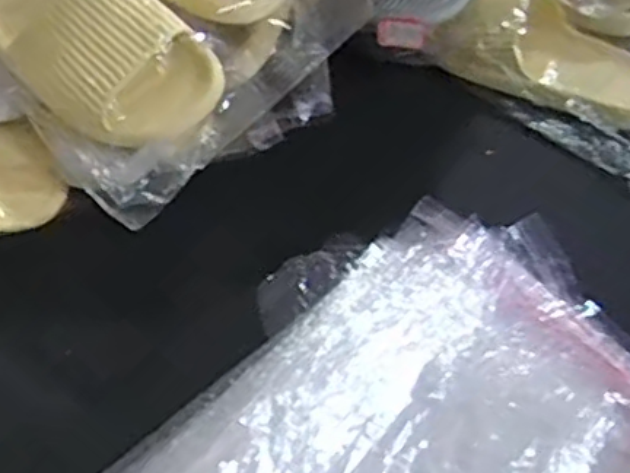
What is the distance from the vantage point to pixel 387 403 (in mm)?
465

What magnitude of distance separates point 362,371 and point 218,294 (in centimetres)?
17.9

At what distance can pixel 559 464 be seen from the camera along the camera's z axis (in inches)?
18.57

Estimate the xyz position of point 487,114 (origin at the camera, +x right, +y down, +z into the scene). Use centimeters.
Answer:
(15.2, -10.7, 71.0)

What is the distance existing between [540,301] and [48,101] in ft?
1.164

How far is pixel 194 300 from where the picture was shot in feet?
1.980

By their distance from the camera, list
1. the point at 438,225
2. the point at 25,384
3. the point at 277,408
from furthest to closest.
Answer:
the point at 25,384, the point at 438,225, the point at 277,408

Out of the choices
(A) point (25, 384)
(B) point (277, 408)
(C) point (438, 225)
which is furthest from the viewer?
(A) point (25, 384)

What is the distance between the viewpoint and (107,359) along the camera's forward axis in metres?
0.585

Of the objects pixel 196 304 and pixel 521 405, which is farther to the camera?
pixel 196 304

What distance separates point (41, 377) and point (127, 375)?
0.060m

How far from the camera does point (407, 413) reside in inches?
18.34

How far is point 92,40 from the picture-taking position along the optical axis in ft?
1.794

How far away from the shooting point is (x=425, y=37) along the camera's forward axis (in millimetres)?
718

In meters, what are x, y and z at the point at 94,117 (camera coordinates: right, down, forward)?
(-0.151, -0.081, 0.559)

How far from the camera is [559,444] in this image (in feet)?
1.562

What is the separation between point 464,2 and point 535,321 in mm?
333

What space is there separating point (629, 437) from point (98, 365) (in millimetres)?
354

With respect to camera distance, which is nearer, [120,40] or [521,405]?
[521,405]

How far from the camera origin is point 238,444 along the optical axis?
0.438m

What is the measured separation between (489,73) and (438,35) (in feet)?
0.188

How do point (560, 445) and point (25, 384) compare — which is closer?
point (560, 445)

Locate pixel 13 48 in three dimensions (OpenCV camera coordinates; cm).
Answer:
(-20.5, -12.7, 55.4)
